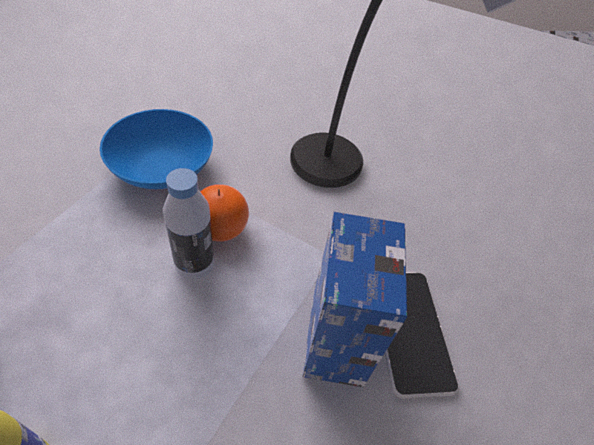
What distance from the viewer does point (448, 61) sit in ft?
3.005

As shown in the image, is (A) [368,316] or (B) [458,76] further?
(B) [458,76]

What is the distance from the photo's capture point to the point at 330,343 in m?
0.412

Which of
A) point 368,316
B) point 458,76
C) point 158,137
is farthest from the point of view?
point 458,76

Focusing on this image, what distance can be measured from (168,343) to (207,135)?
303 millimetres

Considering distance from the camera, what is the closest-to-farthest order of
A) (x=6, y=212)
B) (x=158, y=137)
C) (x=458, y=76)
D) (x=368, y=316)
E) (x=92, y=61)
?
(x=368, y=316)
(x=6, y=212)
(x=158, y=137)
(x=92, y=61)
(x=458, y=76)

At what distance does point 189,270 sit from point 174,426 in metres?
0.169

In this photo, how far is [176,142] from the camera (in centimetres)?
68.1

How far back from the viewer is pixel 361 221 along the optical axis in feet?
1.351

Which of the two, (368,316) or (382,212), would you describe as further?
(382,212)

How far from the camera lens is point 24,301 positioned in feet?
1.673

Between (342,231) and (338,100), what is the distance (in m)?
0.259

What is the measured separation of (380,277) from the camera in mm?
376

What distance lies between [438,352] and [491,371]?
6.4cm

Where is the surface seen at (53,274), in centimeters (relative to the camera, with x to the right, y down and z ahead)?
(-28.8, 6.1, 53.5)

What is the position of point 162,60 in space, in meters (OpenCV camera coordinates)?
(-0.245, -0.296, 0.825)

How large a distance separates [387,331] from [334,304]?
59mm

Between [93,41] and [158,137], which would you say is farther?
[93,41]

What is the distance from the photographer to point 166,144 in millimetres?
681

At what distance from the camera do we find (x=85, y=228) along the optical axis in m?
0.579

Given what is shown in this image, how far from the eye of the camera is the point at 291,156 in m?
0.679

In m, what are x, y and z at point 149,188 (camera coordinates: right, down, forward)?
(-0.194, -0.045, 0.593)

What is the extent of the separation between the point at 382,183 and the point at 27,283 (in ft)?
1.591
